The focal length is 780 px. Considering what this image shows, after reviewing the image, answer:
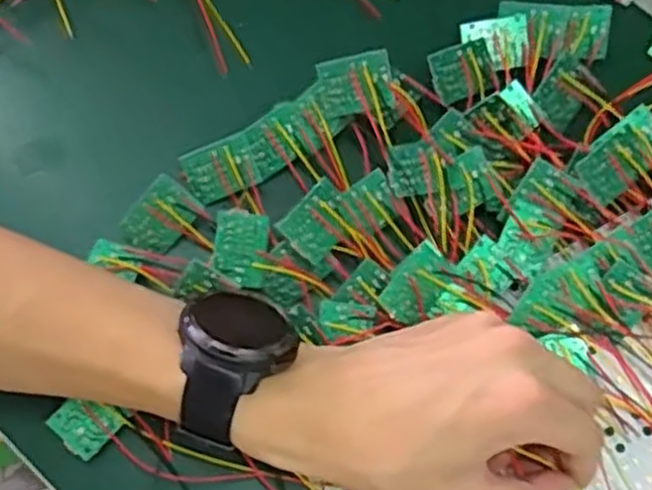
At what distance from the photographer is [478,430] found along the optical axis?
292 mm

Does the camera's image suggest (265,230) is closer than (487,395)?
No

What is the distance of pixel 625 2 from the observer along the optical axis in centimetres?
44.9

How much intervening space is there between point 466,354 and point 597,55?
0.20 m

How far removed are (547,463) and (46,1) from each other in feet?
1.13

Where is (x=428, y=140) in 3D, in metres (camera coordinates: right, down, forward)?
(0.050, -0.050, 0.391)

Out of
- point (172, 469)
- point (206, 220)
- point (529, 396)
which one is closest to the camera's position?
point (529, 396)

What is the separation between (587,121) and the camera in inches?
16.65

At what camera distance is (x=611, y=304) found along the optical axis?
0.37 m

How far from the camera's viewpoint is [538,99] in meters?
0.41

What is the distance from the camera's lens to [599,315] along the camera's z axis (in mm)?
373

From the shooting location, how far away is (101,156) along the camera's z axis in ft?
1.33

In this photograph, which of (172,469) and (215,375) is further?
(172,469)

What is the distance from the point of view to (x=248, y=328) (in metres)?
0.33

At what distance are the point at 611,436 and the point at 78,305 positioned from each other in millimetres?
254

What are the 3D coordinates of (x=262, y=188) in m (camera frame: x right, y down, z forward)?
(-0.033, -0.028, 0.405)

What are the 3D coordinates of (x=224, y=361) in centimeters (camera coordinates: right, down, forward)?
(-3.9, 4.5, 29.4)

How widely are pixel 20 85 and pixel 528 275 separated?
0.28 metres

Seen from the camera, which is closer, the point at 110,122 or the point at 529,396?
the point at 529,396

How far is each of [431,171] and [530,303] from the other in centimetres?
7.9

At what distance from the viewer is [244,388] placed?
295 millimetres

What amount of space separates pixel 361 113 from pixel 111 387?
0.605 feet

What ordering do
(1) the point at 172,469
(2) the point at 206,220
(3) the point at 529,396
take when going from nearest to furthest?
1. (3) the point at 529,396
2. (1) the point at 172,469
3. (2) the point at 206,220
